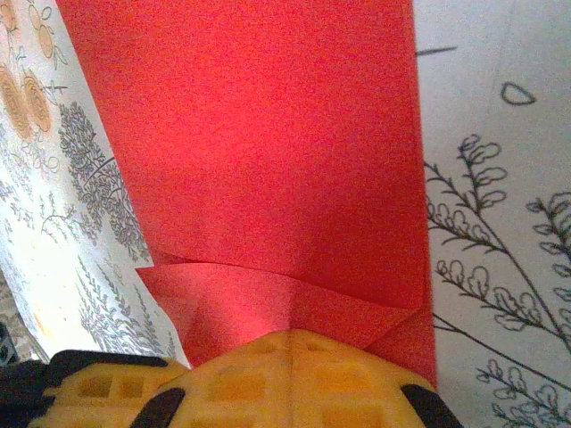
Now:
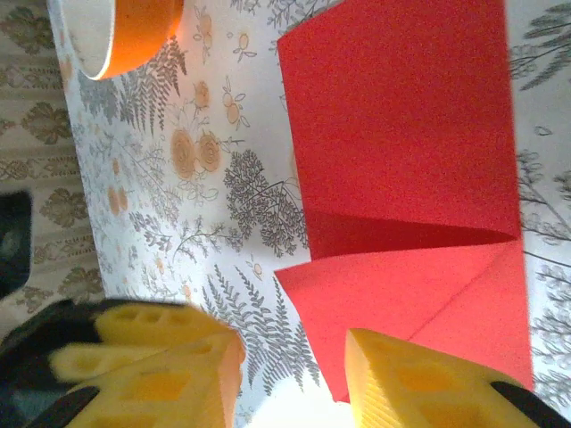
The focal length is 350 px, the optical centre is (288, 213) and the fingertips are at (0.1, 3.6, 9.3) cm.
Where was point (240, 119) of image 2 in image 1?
[55, 52]
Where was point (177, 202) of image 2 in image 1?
[27, 171]
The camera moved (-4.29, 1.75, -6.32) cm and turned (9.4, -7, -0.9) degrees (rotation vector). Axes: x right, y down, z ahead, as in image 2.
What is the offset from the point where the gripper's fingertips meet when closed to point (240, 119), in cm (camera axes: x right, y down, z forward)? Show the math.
Match in image 1: (55, 52)
Lens distortion: small
With the camera's turn undone = (55, 52) rotated by (-9.4, 7, 0.9) degrees = (125, 122)
Shift in x = 125 - 240 = -115 px
Pixels from centre = 125 - 288 = -163 px
Depth = (focal length * move right - pixels from centre * move ahead) / shift = (350 * (-4.29) - (-163) * (-6.32)) / (-115) = (-1501.5 - 1030.16) / (-115) = -2531.66 / (-115) = 22.0 cm
Right of the camera = (x - centre x) * depth / focal length = (240 - 288) * 22.0 / 350 = -3.0 cm
Down from the camera = (y - centre y) * depth / focal length = (119 - 213) * 22.0 / 350 = -5.9 cm
Offset = (right, down, depth) - fingertips = (-3.0, -5.9, 22.0) - (0.1, 3.6, 9.3) = (-3.1, -9.5, 12.7) cm
Between the fingers? no
